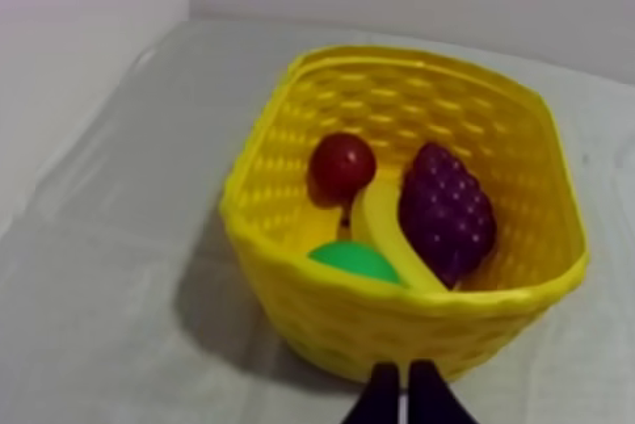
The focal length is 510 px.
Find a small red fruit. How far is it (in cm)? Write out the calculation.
Pixel: (341, 162)
Edges: (319, 187), (363, 142)
Apparent size = sqrt((363 - 319)^2 + (187 - 142)^2) = 63 px
Real size: about 4.9 cm
Distance = focal length * real size / apparent size = 510 * 4.9 / 63 = 39.7 cm
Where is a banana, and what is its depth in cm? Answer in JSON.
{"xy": [375, 229], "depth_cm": 33.6}
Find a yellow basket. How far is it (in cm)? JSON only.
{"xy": [403, 96], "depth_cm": 39.7}
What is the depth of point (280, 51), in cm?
57.9
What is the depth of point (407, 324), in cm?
22.3
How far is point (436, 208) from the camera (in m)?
0.34
